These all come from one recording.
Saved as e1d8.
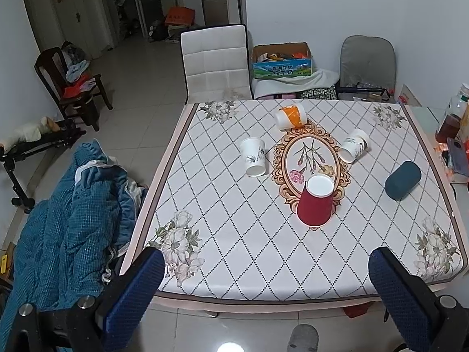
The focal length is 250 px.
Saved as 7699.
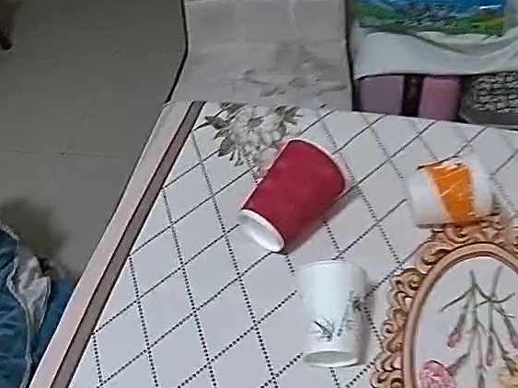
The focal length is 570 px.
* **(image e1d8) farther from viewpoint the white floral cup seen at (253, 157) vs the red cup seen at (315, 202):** white floral cup
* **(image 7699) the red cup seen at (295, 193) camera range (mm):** 604
